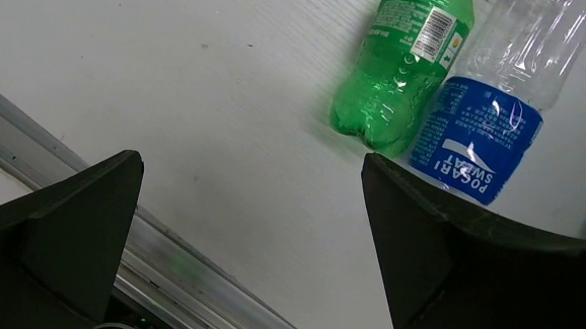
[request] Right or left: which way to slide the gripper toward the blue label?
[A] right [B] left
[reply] A
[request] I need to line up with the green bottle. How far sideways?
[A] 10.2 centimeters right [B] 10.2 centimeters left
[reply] A
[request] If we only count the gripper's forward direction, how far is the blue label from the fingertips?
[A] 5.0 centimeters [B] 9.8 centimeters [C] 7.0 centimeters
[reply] C
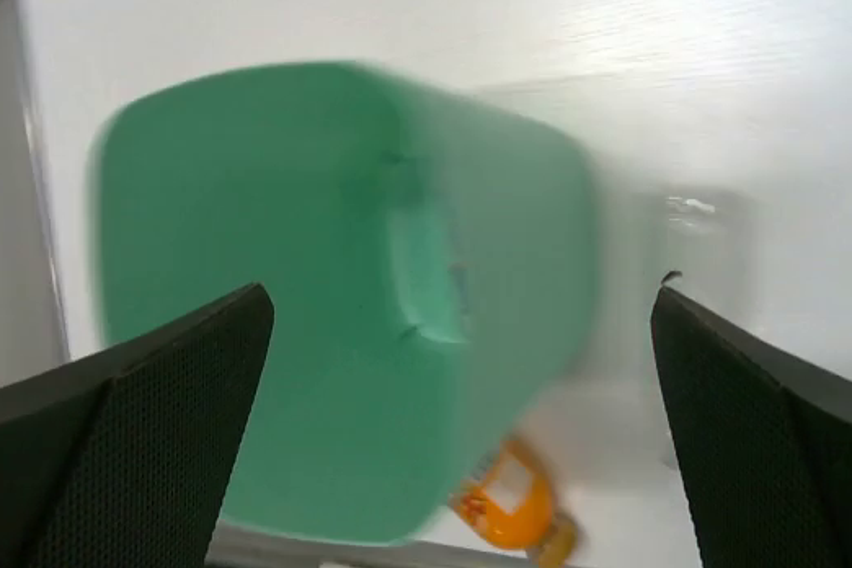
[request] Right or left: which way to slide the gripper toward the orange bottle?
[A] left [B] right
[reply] B
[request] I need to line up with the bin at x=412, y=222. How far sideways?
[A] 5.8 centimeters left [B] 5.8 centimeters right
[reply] A
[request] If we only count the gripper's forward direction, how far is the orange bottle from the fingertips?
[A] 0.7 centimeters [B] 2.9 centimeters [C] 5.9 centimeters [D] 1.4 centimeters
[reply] C
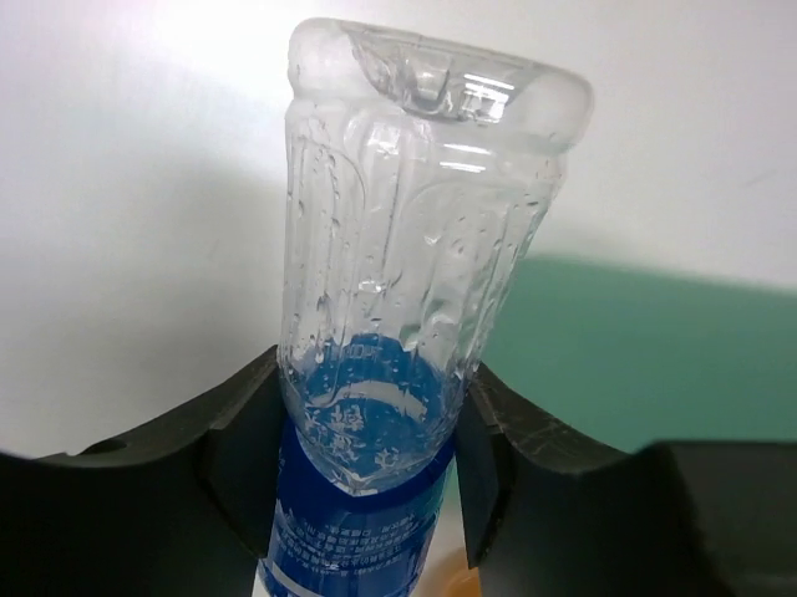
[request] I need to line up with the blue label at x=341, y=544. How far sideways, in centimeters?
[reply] 0.5 centimeters left
